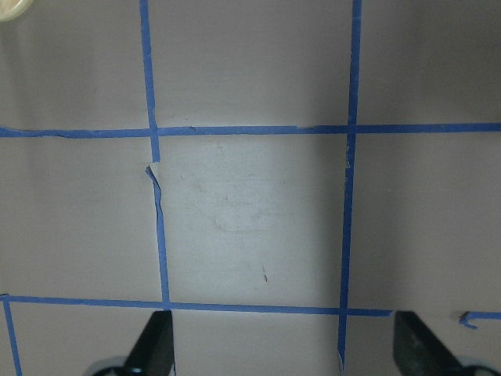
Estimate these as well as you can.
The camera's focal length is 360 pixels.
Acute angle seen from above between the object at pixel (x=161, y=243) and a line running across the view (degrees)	86
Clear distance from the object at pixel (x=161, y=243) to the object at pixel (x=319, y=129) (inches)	1.8
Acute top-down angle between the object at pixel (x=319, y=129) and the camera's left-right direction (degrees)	1
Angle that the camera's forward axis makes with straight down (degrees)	14
